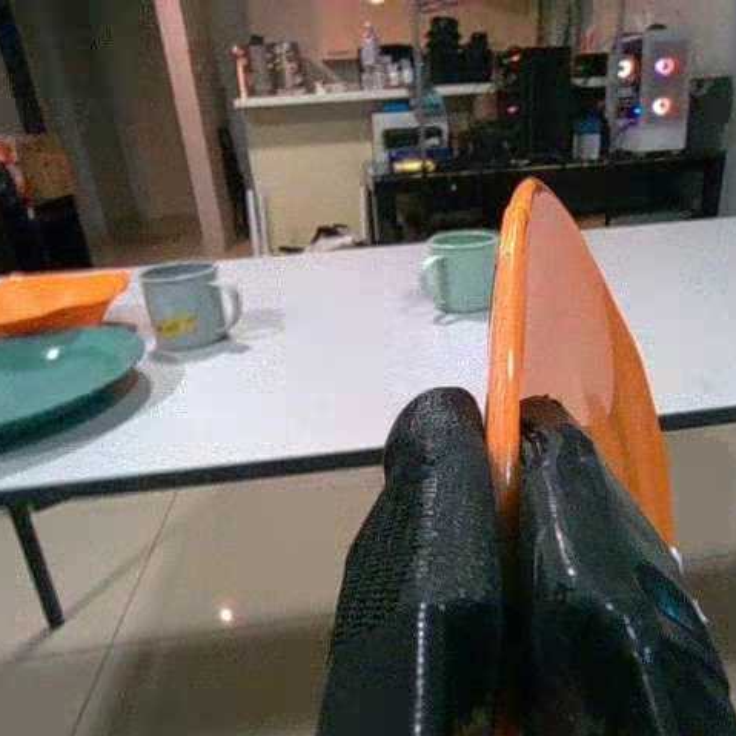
The image puts the mug at (182, 292) at a depth of 60.5 cm.
Side to side, the width of the mug at (182, 292) is about 9.3 cm.
